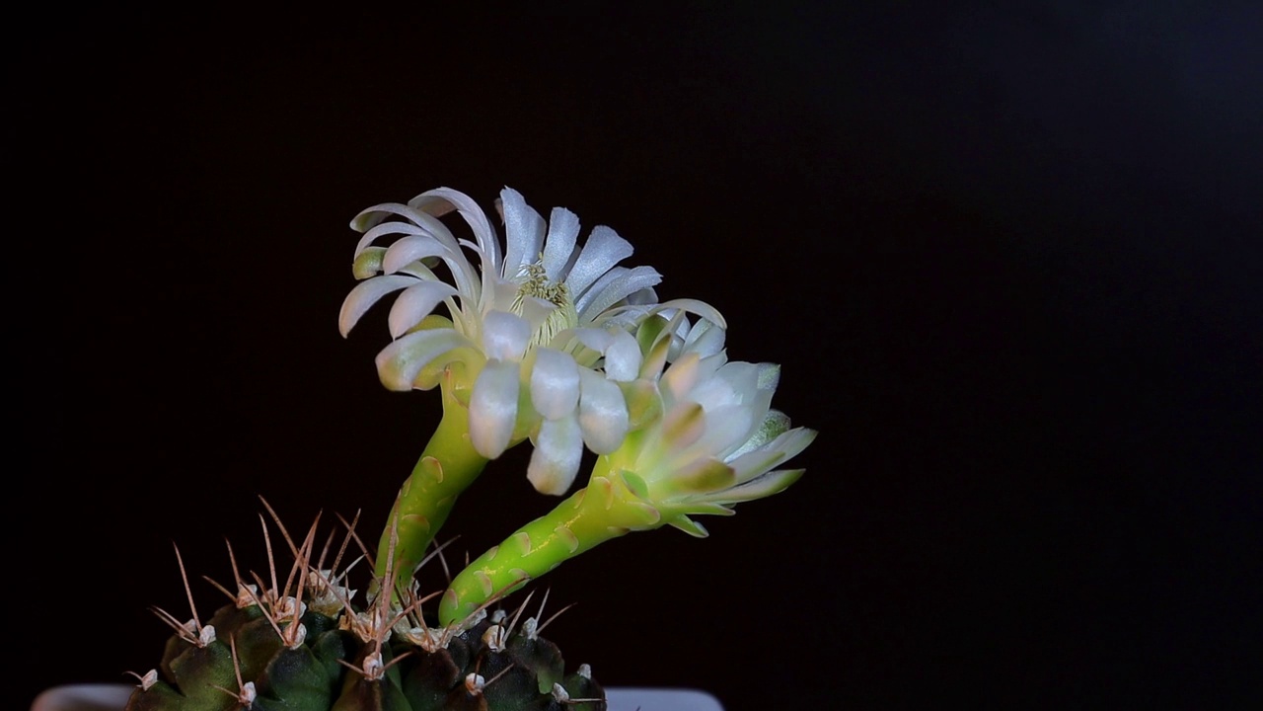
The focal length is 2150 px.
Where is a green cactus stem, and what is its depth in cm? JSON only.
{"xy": [431, 487], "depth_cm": 30.3}
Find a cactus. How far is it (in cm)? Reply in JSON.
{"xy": [496, 396], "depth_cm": 27.0}
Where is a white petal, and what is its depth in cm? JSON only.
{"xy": [407, 214], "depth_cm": 29.5}
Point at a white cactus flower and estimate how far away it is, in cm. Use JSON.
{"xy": [513, 320], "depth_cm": 27.8}
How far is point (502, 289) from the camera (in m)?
0.30
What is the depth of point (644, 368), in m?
0.29
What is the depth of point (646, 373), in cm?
28.4
